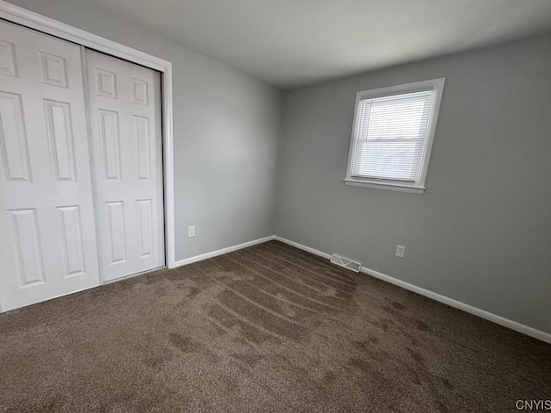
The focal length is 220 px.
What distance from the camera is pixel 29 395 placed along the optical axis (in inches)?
43.6

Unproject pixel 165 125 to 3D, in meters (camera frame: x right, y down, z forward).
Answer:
(-1.11, -0.81, 2.20)

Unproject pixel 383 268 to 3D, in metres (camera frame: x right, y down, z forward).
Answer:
(1.27, 0.73, 2.58)

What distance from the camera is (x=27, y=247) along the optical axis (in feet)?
5.47

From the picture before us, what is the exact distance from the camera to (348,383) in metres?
1.30

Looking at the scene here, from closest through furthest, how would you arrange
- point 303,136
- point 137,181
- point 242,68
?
point 137,181
point 242,68
point 303,136

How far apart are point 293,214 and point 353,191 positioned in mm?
1016

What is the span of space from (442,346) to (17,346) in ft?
9.46

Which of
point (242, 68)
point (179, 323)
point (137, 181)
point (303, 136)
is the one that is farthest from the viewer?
point (303, 136)

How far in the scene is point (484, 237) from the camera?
1.97 meters

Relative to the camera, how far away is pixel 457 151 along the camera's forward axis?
204 centimetres

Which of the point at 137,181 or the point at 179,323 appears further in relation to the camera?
the point at 137,181

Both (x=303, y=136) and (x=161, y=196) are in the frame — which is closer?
(x=161, y=196)

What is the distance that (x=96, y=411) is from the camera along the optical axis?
1.06m

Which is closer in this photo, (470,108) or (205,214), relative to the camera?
(470,108)

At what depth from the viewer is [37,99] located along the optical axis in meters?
1.58

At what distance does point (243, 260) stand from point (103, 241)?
4.87ft

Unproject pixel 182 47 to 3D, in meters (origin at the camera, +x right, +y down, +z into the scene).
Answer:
(-0.93, -1.60, 2.20)

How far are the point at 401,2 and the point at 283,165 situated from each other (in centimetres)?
227

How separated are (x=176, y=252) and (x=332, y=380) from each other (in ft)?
6.49

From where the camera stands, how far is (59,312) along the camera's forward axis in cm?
169

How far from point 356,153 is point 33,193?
305 cm

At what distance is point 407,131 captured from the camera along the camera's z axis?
7.58 ft
